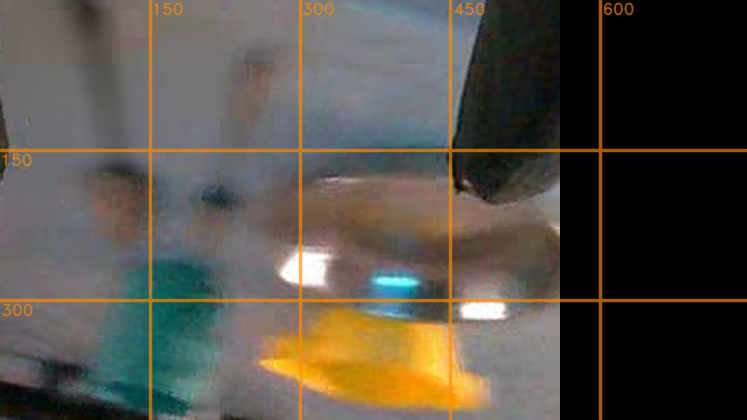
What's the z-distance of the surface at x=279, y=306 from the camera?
48.2 centimetres.
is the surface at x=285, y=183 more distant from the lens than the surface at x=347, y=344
Nope.
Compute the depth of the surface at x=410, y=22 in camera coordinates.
23.1 centimetres.
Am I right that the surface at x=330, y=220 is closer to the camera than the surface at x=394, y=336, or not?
Yep.
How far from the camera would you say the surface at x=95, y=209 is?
40.0 centimetres.
